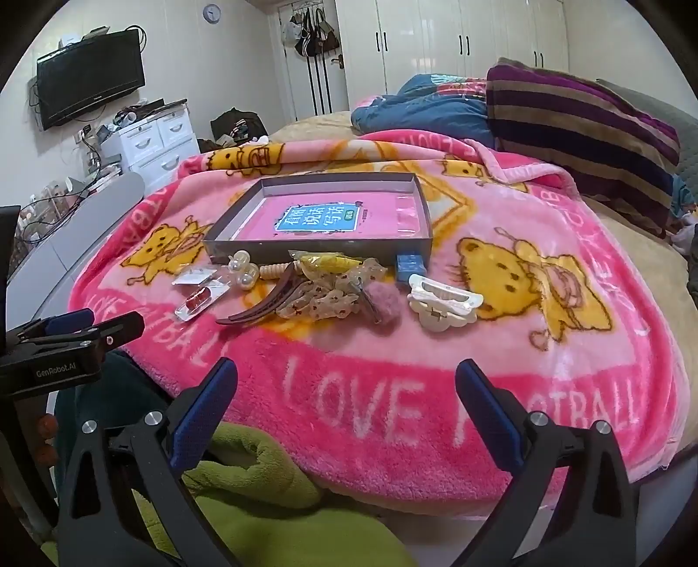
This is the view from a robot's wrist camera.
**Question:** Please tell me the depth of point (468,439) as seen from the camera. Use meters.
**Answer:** Approximately 0.17 m.

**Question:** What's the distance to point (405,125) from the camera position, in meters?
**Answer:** It's roughly 0.64 m from the lens.

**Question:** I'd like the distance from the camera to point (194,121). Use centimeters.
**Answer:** 162 cm from the camera.

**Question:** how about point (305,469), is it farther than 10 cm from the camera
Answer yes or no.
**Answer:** yes

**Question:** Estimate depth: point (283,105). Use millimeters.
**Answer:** Somewhere near 2863 mm.

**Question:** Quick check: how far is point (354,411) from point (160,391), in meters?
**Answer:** ~0.20 m

